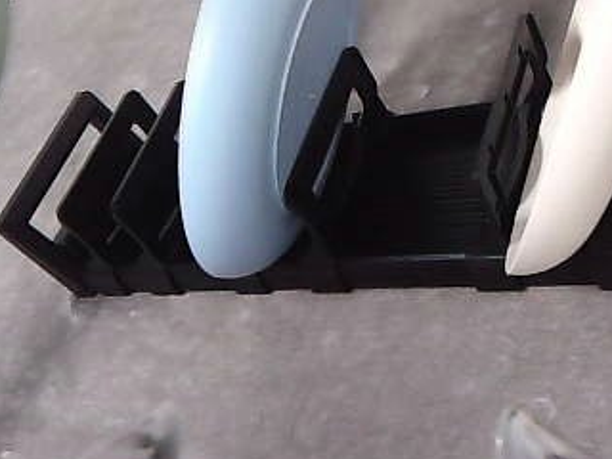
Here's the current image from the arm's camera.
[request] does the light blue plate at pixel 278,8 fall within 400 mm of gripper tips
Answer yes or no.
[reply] yes
